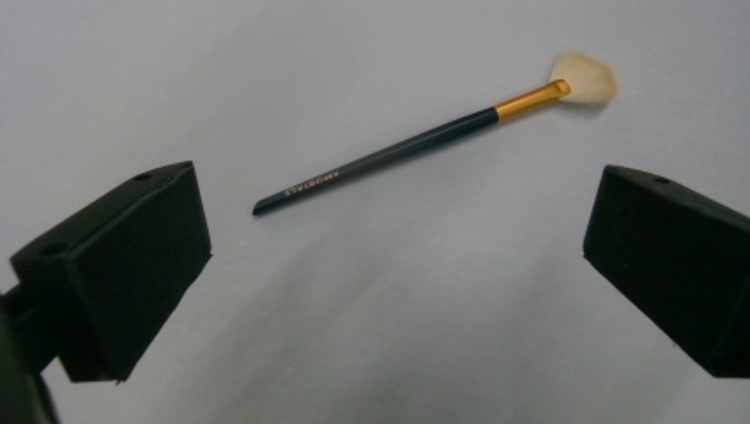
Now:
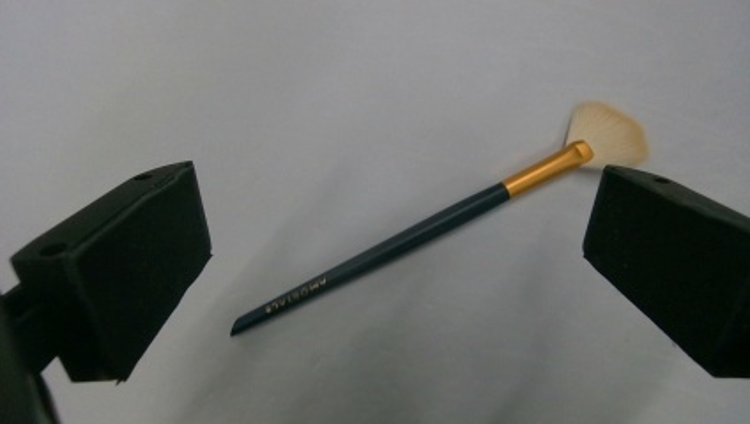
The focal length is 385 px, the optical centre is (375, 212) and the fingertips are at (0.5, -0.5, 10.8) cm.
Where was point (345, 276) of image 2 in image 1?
[355, 172]
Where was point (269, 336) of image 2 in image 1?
[288, 222]
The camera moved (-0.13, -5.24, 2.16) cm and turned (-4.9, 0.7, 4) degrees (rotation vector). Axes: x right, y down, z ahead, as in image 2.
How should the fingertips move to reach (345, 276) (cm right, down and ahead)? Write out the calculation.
Match in image 1: (355, 172)
Lens distortion: small
Corrected for the turn = (355, 172) rotated by (4.9, -0.7, -4) degrees = (346, 140)
Shift in y = 140 − 276 = -136 px
Pixels from centre = 140 − 212 = -72 px
Depth = (focal length × move down − pixels from centre × move ahead) / shift = (385 × (-5.24) − (-72) × 2.16) / (-136) = (-2017.4 − (-155.52)) / (-136) = -1861.88 / (-136) = 13.7 cm
Right of the camera = (x − centre x) × depth / focal length = (345 − 375) × 13.7 / 385 = -1.1 cm
Down from the camera = (y − centre y) × depth / focal length = (276 − 212) × 13.7 / 385 = 2.3 cm
From the fingertips = (right, down, depth) − fingertips = (-1.1, 2.3, 13.7) − (0.5, -0.5, 10.8) = (-1.6, 2.8, 2.9) cm
Would the fingertips close on that exact spot? no
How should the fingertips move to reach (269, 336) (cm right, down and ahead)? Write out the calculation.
Match in image 1: (288, 222)
Lens distortion: small
Corrected for the turn = (288, 222) rotated by (4.9, -0.7, -4) degrees = (283, 195)
Shift in y = 195 − 336 = -141 px
Pixels from centre = 195 − 212 = -17 px
Depth = (focal length × move down − pixels from centre × move ahead) / shift = (385 × (-5.24) − (-17) × 2.16) / (-141) = (-2017.4 − (-36.72)) / (-141) = -1980.68 / (-141) = 14.0 cm
Right of the camera = (x − centre x) × depth / focal length = (269 − 375) × 14.0 / 385 = -3.9 cm
Down from the camera = (y − centre y) × depth / focal length = (336 − 212) × 14.0 / 385 = 4.5 cm
From the fingertips = (right, down, depth) − fingertips = (-3.9, 4.5, 14.0) − (0.5, -0.5, 10.8) = (-4.4, 5.0, 3.2) cm
Would the fingertips close on that exact spot? no
